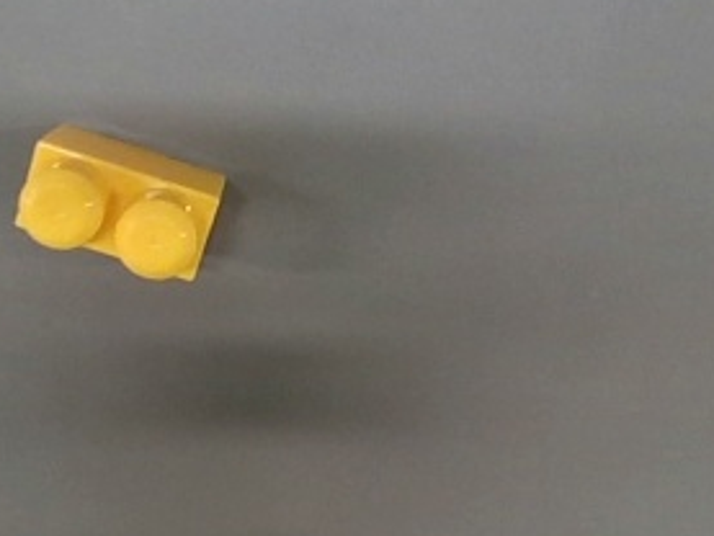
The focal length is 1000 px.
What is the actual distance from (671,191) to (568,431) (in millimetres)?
102

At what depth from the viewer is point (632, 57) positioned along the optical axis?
363 millimetres

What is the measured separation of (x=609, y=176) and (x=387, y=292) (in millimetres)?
93

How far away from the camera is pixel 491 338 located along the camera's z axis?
0.390 meters

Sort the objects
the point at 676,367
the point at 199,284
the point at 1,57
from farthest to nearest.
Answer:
the point at 676,367, the point at 199,284, the point at 1,57

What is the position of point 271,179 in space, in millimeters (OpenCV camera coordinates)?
(-31, -33, 364)

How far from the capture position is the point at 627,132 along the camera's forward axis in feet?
1.216

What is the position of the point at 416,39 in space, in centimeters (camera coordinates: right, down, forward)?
(2.1, -8.1, 35.4)

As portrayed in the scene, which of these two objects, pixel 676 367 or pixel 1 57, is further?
pixel 676 367

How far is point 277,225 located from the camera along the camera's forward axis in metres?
0.370

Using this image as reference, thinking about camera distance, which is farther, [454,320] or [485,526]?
[485,526]

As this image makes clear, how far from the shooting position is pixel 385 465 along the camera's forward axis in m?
0.402

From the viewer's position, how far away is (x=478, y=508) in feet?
1.346

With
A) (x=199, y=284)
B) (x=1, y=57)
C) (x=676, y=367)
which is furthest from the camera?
(x=676, y=367)

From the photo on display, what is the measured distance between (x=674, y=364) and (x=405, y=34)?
167mm

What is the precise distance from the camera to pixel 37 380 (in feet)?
1.244

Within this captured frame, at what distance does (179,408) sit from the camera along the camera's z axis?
0.387m

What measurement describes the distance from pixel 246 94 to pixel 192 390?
11.6cm

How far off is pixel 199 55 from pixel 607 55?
5.74 inches

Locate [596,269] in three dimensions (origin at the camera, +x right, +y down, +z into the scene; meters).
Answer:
(0.090, 0.000, 0.385)

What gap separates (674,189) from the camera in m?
0.378

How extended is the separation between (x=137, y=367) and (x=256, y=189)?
0.274 feet

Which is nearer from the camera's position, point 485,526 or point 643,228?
point 643,228
